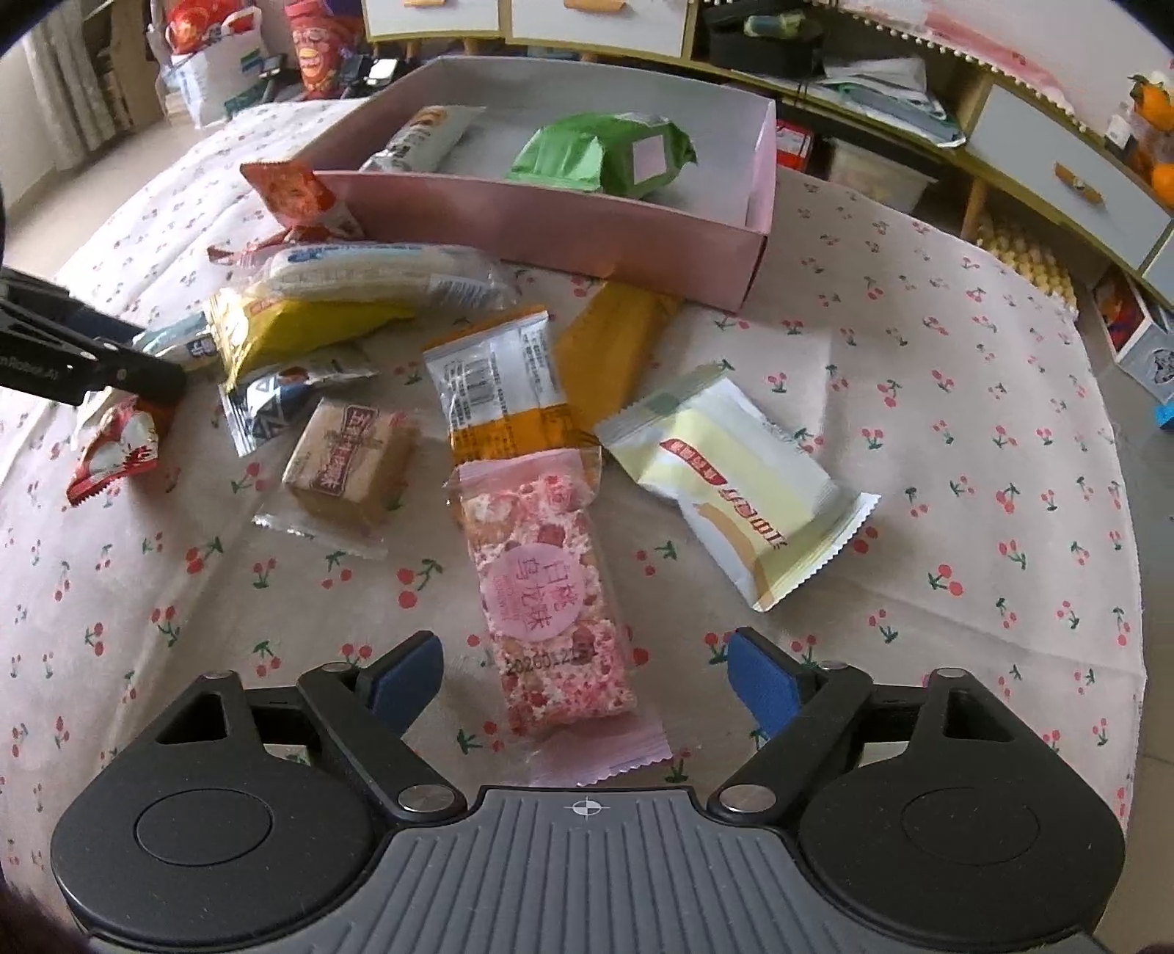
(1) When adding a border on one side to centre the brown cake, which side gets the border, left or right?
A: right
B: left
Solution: B
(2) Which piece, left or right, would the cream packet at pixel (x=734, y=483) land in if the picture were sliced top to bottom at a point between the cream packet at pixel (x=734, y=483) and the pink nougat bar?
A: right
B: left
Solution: A
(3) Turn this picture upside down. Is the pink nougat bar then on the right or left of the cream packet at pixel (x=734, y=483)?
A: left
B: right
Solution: B
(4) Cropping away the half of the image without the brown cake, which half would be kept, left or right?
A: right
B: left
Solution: B
